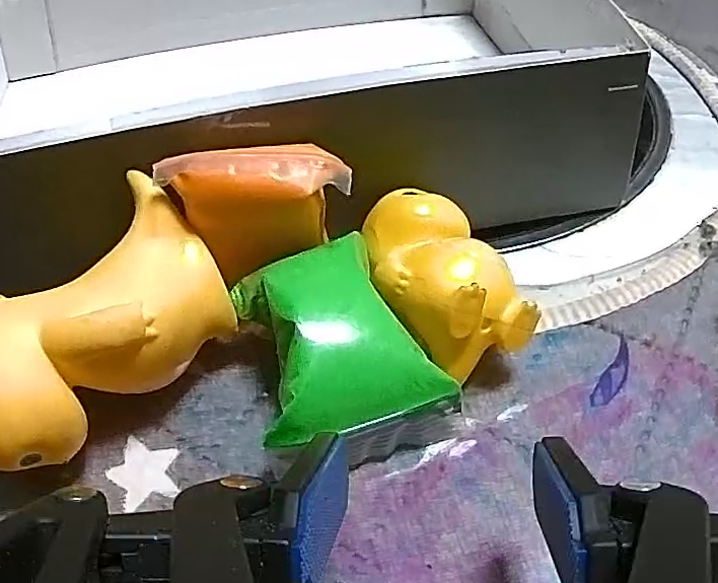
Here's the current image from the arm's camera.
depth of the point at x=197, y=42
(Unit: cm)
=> 40.1 cm
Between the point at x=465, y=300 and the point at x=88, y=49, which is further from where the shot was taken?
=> the point at x=88, y=49
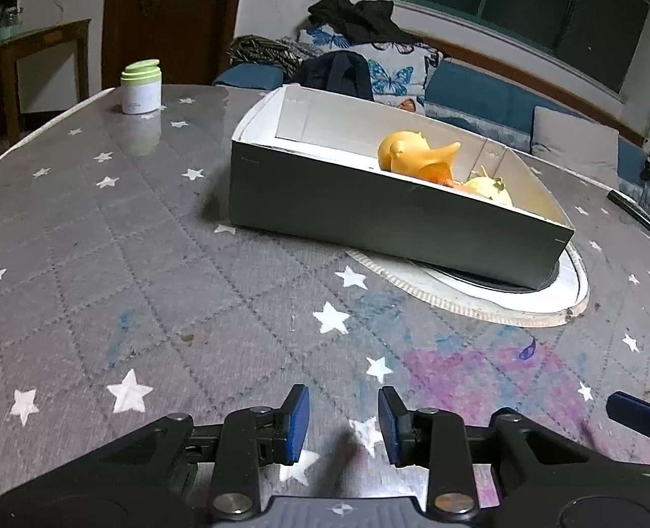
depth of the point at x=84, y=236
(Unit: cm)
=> 26.5 cm
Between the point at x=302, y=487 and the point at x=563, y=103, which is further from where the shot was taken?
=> the point at x=563, y=103
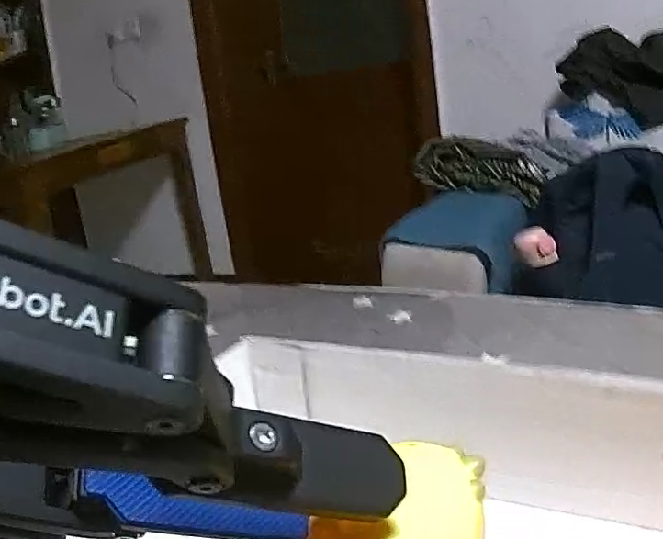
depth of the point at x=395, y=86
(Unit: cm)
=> 231.2 cm
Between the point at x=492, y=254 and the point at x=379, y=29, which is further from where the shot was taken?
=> the point at x=379, y=29
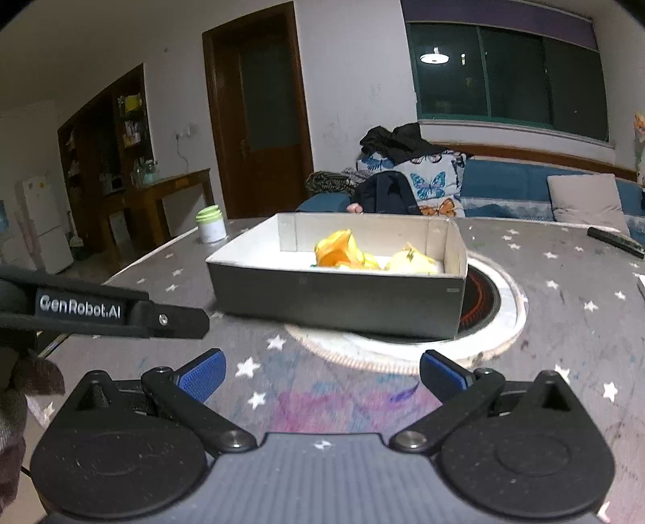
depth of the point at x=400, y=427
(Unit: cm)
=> 19.6 cm
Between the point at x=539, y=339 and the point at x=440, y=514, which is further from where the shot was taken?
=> the point at x=539, y=339
